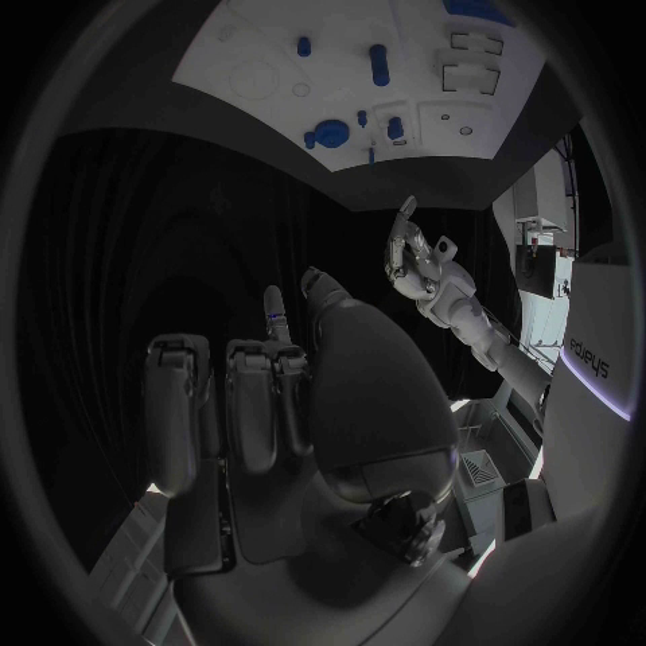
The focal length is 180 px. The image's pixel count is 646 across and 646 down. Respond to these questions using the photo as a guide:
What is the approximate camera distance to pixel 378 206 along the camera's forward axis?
0.692m

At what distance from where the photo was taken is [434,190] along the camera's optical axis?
1.475ft

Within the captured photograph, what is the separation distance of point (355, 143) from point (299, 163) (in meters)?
0.145

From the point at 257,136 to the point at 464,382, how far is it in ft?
5.363

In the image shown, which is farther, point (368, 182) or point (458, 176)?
point (368, 182)

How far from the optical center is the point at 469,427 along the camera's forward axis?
7.242 feet

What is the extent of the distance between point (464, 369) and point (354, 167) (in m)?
1.330

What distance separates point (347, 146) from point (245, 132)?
197 millimetres

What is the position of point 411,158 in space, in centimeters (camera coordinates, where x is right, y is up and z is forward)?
(20.7, 29.3, 30.9)

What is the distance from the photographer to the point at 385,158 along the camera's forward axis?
32.6 centimetres

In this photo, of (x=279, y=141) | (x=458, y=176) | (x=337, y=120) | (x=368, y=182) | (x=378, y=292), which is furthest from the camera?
(x=378, y=292)

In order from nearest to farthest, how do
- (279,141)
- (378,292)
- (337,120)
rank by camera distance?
(337,120) < (279,141) < (378,292)

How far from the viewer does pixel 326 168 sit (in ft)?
1.307

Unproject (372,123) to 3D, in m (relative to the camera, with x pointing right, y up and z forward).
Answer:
(0.088, 0.263, 0.222)

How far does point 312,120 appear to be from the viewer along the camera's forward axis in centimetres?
22.2

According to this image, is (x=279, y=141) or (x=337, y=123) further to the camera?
(x=279, y=141)

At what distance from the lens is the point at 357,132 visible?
0.250 metres

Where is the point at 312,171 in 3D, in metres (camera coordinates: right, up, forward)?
(-0.015, 0.316, 0.411)

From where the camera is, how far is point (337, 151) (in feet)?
1.038

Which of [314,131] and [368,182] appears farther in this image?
[368,182]

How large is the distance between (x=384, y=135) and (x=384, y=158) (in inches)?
3.84

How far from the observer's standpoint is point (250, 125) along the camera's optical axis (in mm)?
220

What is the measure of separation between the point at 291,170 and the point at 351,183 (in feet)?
0.653
